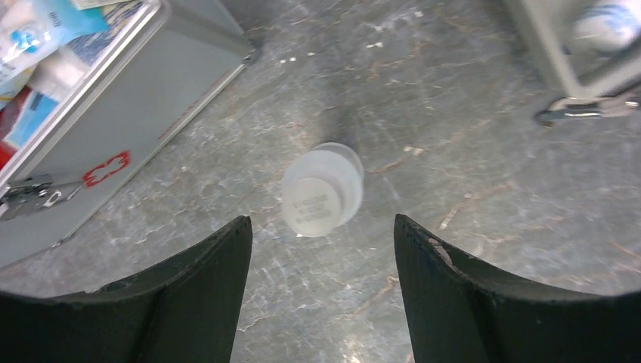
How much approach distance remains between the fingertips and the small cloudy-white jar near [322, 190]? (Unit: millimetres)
Looks like 11 millimeters.
